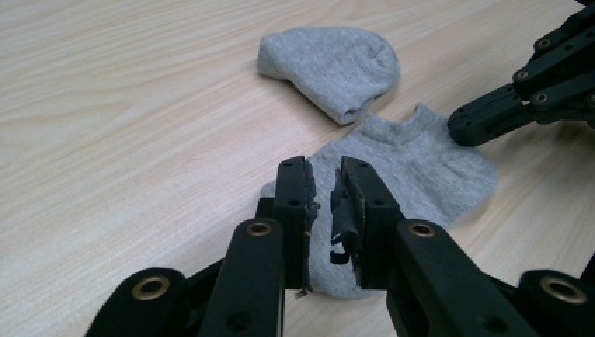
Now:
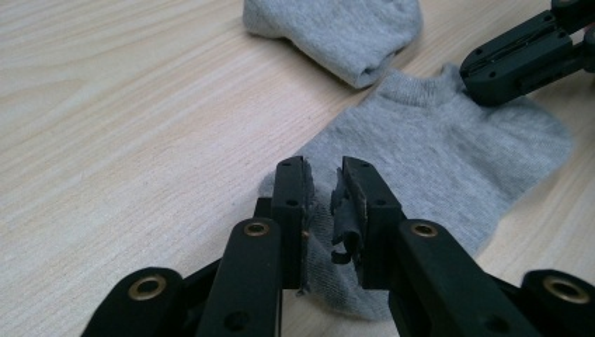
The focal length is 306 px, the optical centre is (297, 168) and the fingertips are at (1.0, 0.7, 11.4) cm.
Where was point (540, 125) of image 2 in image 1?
[477, 166]
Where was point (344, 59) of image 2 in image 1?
[332, 102]
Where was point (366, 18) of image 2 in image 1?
[354, 70]
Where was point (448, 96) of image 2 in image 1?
[413, 135]
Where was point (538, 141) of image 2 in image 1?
[473, 178]
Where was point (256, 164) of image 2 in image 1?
[259, 177]
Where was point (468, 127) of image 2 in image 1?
[423, 163]
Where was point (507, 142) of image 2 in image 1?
[450, 177]
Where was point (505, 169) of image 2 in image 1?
[447, 197]
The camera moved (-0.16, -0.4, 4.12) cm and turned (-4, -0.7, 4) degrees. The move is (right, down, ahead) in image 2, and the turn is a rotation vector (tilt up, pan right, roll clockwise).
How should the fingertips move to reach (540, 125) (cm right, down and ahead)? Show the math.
In image 1: (477, 166)
Lens distortion: small
Corrected for the turn = (477, 166) rotated by (4, 0.7, -4) degrees = (482, 132)
Parallax in x = 482 - 540 = -58 px
Pixels from centre = 482 - 297 = 185 px
Depth = (focal length * move right - pixels from centre * move ahead) / parallax = (306 * (-0.16) - 185 * 4.12) / (-58) = (-48.96 - 762.2) / (-58) = -811.16 / (-58) = 14.0 cm
Right of the camera: about 11.3 cm
Down from the camera: about -2.0 cm
Offset = (right, down, depth) - fingertips = (11.3, -2.0, 14.0) - (1.0, 0.7, 11.4) = (10.3, -2.7, 2.6) cm
Between the fingers? no
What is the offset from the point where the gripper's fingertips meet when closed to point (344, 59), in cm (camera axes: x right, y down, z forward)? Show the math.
In image 1: (332, 102)
Lens distortion: small
Corrected for the turn = (332, 102) rotated by (4, 0.7, -4) degrees = (331, 77)
Parallax in y = 77 - 59 = 18 px
Pixels from centre = 77 - 168 = -91 px
Depth = (focal length * move down - pixels from centre * move ahead) / parallax = (306 * (-0.4) - (-91) * 4.12) / 18 = (-122.4 - (-374.92)) / 18 = 252.52 / 18 = 14.0 cm
Right of the camera = (x - centre x) * depth / focal length = (344 - 297) * 14.0 / 306 = 2.2 cm
Down from the camera = (y - centre y) * depth / focal length = (59 - 168) * 14.0 / 306 = -5.0 cm
Offset = (right, down, depth) - fingertips = (2.2, -5.0, 14.0) - (1.0, 0.7, 11.4) = (1.2, -5.7, 2.6) cm
Between the fingers? no
